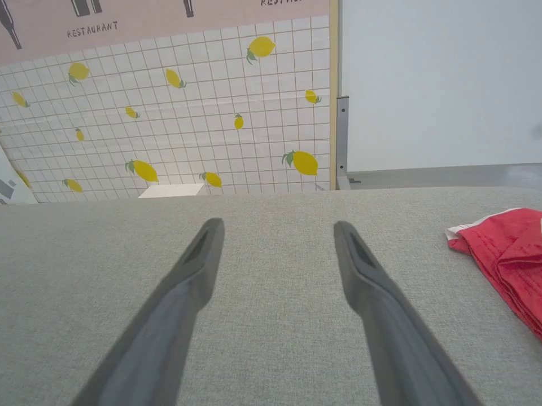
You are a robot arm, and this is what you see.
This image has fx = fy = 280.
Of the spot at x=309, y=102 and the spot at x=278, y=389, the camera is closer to the spot at x=278, y=389.
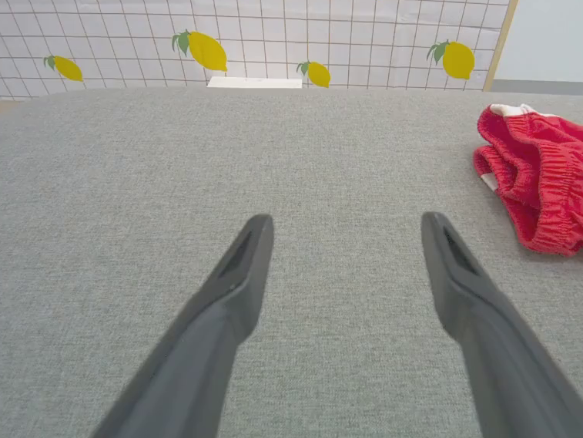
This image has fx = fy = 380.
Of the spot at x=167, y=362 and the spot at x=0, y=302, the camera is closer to the spot at x=167, y=362.
